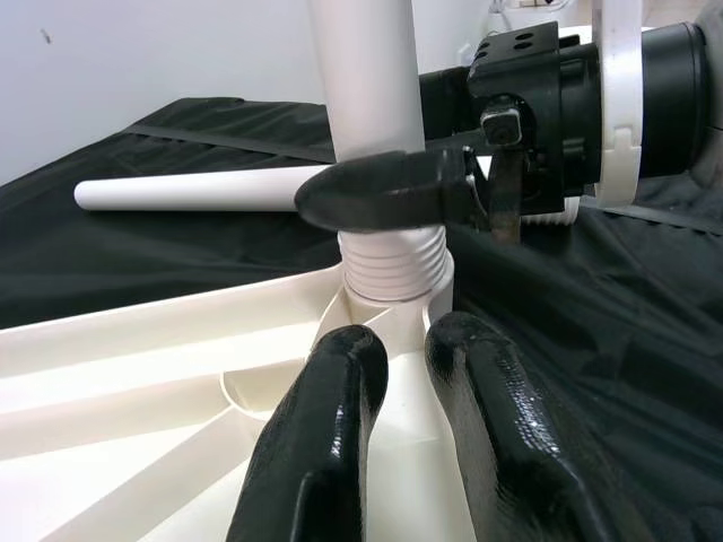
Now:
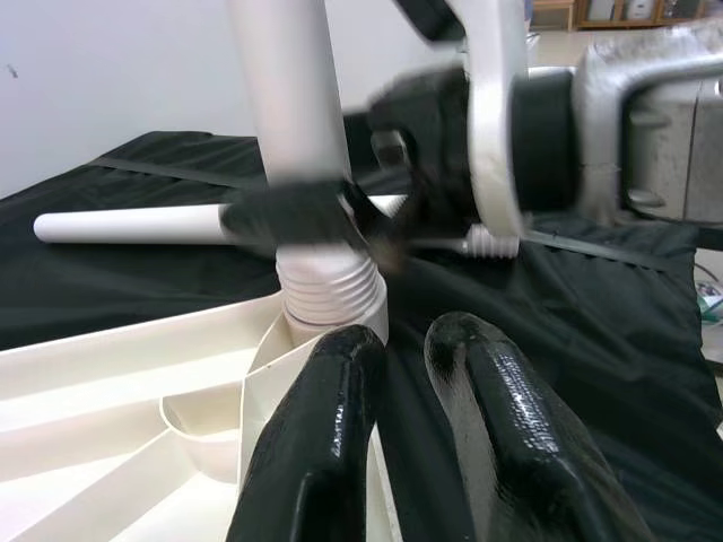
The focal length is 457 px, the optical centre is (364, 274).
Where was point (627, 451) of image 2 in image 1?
[707, 428]
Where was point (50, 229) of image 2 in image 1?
[91, 197]
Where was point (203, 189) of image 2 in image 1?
[240, 155]
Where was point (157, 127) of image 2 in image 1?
[187, 93]
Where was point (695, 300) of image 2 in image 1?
out of view
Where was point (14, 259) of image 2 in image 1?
[56, 226]
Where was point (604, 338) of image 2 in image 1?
[675, 308]
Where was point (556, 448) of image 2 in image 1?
on the gripper
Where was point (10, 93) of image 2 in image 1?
[44, 59]
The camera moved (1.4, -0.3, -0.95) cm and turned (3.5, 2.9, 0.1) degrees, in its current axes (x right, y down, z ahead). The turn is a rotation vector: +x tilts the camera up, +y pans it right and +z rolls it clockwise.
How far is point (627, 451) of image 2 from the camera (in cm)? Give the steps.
Same point in image 1: (707, 428)
Lens distortion: small
Corrected for the turn = (707, 428) rotated by (-3.5, -2.9, -0.1) degrees = (679, 453)
Parallax in x = 679 - 627 = 52 px
Pixels from centre = 679 - 364 = 315 px
Depth = (focal length · move right - pixels from centre · move ahead) / parallax = (457 · 1.4 - 315 · (-0.95)) / 52 = (639.8 - (-299.25)) / 52 = 939.05 / 52 = 18.1 cm
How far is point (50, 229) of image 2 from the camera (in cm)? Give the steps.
Same point in image 1: (91, 197)
Lens distortion: small
Corrected for the turn = (91, 197) rotated by (-3.5, -2.9, -0.1) degrees = (61, 224)
Parallax in x = 61 - 50 = 11 px
Pixels from centre = 61 - 364 = -303 px
Depth = (focal length · move right - pixels from centre · move ahead) / parallax = (457 · 1.4 - (-303) · (-0.95)) / 11 = (639.8 - 287.85) / 11 = 351.95 / 11 = 32.0 cm
